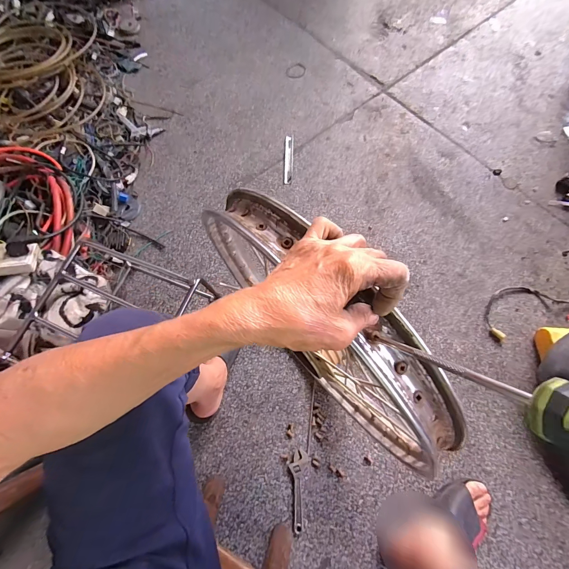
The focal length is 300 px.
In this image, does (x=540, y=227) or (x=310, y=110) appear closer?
(x=540, y=227)

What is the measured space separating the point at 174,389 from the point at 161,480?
0.308ft

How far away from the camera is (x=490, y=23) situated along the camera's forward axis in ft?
3.60

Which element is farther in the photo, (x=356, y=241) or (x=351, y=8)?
(x=351, y=8)

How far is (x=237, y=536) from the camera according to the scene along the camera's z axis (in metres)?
0.60

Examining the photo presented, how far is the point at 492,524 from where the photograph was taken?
60.1 cm

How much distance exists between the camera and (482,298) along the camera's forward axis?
0.75 metres

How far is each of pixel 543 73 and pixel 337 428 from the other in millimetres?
1317

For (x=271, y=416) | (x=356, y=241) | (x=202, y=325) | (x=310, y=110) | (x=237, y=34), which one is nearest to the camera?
(x=202, y=325)

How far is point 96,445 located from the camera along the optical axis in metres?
0.24

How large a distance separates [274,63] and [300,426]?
111.0cm

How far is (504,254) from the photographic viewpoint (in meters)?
0.79

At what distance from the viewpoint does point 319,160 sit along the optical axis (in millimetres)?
883

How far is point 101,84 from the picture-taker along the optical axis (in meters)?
0.95

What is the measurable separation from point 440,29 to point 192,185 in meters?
1.06

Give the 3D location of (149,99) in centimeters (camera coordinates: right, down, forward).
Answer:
(-43.1, -59.1, 96.8)

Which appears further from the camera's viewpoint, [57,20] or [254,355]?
[57,20]

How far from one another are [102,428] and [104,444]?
0.02 meters

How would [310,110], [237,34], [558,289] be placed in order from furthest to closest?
[237,34] > [310,110] > [558,289]

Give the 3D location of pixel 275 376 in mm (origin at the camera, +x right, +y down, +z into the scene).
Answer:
(-21, 209, 688)

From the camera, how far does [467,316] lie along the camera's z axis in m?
0.73

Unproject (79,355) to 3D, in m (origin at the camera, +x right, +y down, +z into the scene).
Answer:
(-0.135, 0.047, 0.199)

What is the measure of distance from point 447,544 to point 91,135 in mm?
1267
